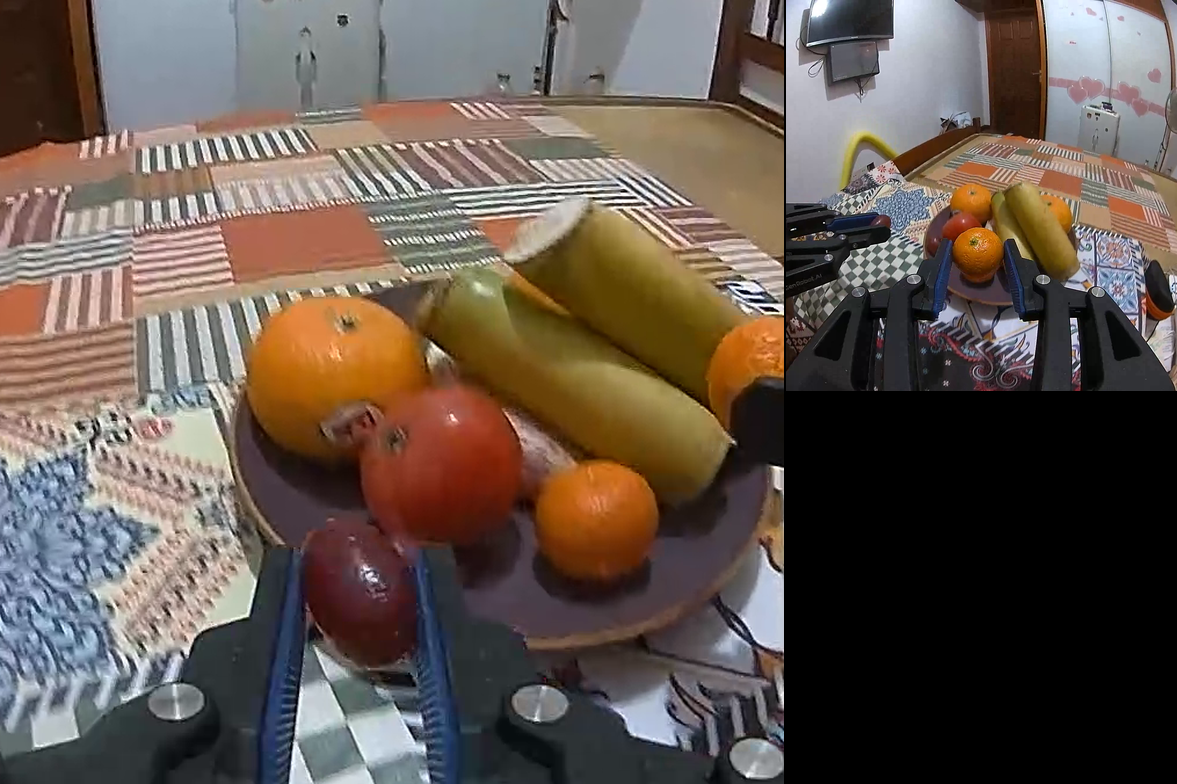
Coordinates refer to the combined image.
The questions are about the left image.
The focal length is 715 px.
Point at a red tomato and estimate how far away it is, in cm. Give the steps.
Position in the image: (439, 465)
Endpoints: (364, 499), (516, 431)
Apparent span = √((516 - 364)² + (499 - 431)²) = 167 px
Actual span ≈ 4.8 cm
Depth = focal length · actual span / apparent span = 715 · 4.8 / 167 = 20.6 cm
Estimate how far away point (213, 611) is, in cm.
21.4
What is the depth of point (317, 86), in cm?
167.7
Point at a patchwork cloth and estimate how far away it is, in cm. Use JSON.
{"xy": [84, 324], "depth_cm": 68.9}
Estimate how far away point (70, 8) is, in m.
1.636
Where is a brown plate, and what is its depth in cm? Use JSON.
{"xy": [698, 567], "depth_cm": 19.6}
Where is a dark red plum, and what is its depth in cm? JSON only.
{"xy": [362, 593], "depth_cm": 11.2}
